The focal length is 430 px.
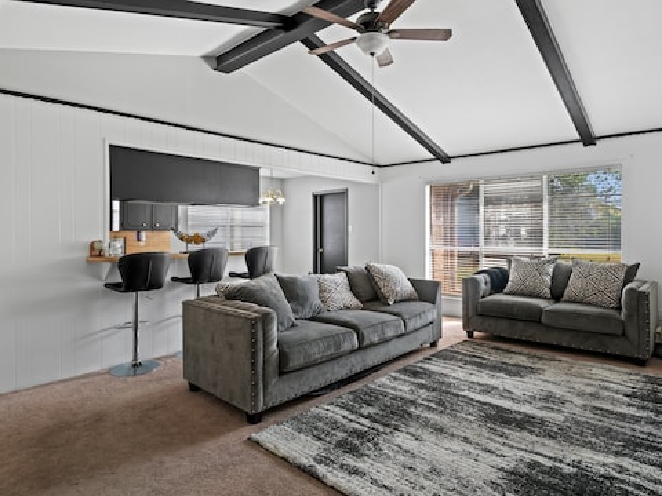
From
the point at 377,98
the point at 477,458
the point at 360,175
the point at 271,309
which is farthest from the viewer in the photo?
the point at 360,175

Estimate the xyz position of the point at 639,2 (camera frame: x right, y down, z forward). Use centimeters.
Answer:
(213, -170, 280)

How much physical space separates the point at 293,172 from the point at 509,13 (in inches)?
128

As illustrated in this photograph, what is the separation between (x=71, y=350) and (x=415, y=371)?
2.90 m

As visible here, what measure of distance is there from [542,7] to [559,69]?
2.34 ft

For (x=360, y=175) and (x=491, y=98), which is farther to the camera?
(x=360, y=175)

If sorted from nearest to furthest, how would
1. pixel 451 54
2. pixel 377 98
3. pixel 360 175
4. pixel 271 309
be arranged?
pixel 271 309 → pixel 451 54 → pixel 377 98 → pixel 360 175

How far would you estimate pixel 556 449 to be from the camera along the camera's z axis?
221 cm

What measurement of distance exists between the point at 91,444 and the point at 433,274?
4.92 metres

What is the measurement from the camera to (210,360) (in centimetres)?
303

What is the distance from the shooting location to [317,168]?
5980 millimetres

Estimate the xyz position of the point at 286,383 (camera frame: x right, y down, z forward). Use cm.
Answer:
(-29, 90, 286)

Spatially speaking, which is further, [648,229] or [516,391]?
[648,229]

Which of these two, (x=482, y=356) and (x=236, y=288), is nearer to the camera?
(x=236, y=288)

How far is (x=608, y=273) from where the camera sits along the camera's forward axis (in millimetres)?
4092

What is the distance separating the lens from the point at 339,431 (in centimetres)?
250

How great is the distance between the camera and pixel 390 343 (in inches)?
146

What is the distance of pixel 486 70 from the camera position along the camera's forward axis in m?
3.96

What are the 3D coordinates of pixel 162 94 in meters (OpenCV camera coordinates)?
(-1.58, -1.45, 4.15)

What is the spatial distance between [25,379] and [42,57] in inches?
98.9

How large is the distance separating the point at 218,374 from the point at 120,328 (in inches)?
62.2

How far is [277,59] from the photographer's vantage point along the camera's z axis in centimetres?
441

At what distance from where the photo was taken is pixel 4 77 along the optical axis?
3.38 m
